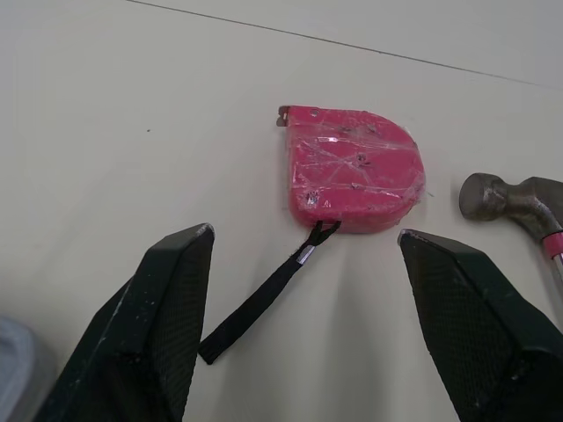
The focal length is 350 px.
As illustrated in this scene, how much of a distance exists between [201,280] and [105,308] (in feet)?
0.101

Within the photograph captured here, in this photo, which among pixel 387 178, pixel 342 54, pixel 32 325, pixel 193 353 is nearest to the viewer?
pixel 193 353

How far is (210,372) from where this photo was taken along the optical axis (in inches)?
4.30

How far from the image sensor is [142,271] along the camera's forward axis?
0.068 metres

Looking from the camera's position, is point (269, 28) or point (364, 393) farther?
point (269, 28)

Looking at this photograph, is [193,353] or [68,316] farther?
[68,316]

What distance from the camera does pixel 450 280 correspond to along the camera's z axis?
73 mm

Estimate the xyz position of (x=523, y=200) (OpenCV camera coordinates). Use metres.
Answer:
(0.101, -0.006, 0.142)

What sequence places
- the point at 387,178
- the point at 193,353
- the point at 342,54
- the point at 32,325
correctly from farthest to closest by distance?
the point at 342,54, the point at 387,178, the point at 32,325, the point at 193,353

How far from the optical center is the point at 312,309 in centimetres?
12.3

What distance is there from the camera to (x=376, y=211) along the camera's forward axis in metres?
0.135

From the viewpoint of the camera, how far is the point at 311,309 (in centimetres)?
12.3

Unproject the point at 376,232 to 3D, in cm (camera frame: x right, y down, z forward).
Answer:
(3.9, 0.8, 14.2)

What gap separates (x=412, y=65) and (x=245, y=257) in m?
0.161

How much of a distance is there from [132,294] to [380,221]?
0.333 ft

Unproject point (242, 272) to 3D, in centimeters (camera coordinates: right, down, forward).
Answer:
(-1.5, 2.2, 12.8)

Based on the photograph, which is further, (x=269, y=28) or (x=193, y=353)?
(x=269, y=28)

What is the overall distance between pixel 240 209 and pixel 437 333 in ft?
0.288

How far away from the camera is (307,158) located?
0.144m

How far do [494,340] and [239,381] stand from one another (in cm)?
7.7

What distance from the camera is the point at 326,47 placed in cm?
21.0

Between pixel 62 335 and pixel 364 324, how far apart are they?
99 millimetres

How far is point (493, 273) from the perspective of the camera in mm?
68
